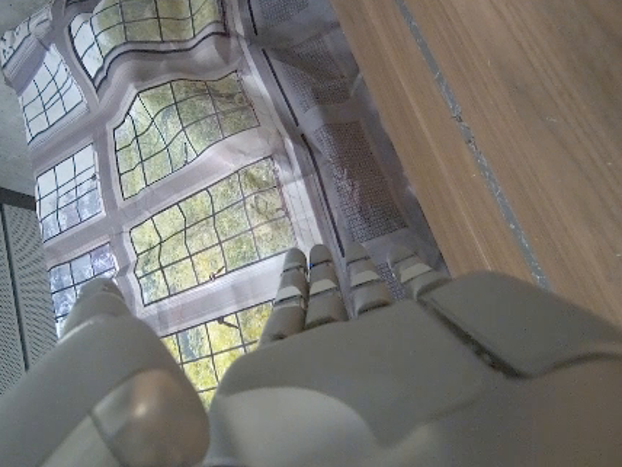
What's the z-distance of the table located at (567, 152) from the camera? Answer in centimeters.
22.2
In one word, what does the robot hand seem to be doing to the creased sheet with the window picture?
flattening
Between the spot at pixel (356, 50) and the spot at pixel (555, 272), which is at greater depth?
spot at pixel (356, 50)
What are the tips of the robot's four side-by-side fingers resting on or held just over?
the printed sheet
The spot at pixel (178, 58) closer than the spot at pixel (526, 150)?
nope
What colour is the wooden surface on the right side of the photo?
The wooden surface is brown.
